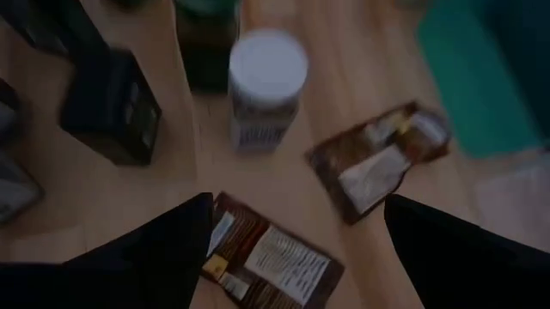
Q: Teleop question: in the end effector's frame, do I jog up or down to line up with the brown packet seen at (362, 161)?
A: down
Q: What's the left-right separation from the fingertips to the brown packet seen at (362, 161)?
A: right 2.7 inches
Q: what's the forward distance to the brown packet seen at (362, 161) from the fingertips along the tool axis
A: 5.9 inches
